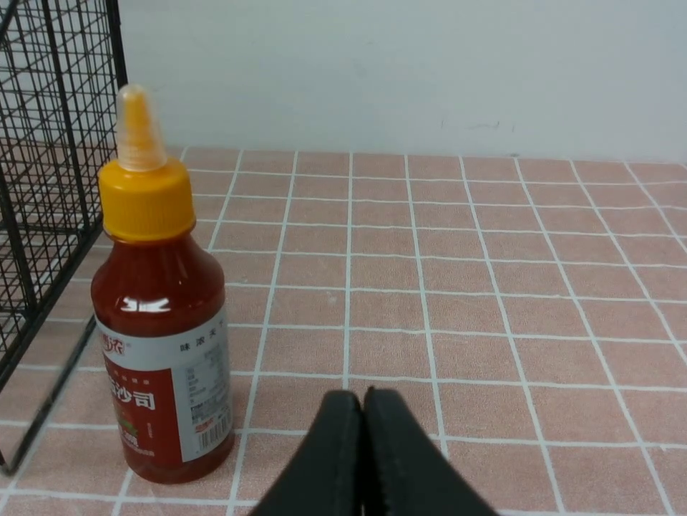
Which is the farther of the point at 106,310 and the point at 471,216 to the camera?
the point at 471,216

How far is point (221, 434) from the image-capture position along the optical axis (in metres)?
0.294

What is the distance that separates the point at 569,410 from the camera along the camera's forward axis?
0.338 metres

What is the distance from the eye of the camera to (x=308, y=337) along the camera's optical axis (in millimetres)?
385

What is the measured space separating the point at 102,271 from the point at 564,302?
28.7cm

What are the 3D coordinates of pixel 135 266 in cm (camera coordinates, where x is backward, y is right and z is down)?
(-23.8, -7.6, 0.3)

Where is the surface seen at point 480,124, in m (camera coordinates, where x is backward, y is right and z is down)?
(-0.584, 0.122, -0.119)

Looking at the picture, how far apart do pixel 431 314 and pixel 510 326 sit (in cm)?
4.8

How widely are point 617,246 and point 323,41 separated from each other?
0.932 feet

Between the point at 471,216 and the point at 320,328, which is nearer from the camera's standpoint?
the point at 320,328

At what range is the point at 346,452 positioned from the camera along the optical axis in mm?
90

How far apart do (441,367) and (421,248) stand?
124mm

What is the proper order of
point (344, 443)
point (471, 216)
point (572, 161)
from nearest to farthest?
point (344, 443) < point (471, 216) < point (572, 161)

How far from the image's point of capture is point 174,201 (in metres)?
0.229

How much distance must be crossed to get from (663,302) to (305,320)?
228mm

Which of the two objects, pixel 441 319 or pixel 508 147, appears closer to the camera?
pixel 441 319

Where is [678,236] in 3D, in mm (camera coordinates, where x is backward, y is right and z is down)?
(-485, 248, -16)

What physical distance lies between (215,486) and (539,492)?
0.486 ft

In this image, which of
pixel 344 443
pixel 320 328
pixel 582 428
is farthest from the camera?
pixel 320 328

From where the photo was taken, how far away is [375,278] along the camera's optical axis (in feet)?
1.430

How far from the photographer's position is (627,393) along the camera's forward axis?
1.145 feet

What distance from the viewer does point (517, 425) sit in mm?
329

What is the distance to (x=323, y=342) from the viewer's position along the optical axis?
1.252ft
